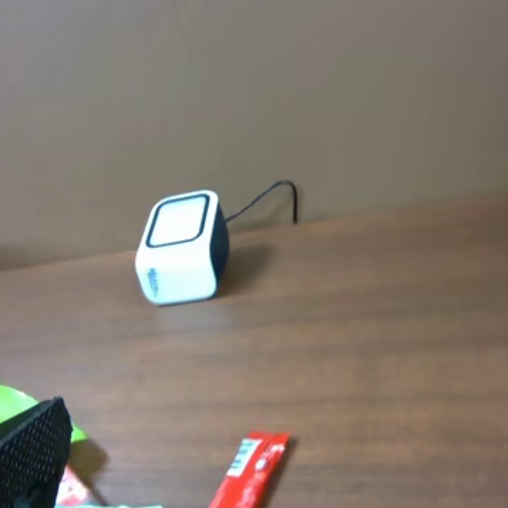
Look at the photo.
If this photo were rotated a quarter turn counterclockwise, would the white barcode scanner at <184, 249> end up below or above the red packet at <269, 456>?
below
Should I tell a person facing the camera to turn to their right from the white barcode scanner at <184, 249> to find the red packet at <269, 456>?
no
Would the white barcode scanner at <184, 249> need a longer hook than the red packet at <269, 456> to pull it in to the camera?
yes
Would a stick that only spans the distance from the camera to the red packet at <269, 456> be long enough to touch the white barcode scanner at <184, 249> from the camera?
no
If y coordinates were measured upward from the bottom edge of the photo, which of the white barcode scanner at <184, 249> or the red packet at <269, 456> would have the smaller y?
the red packet
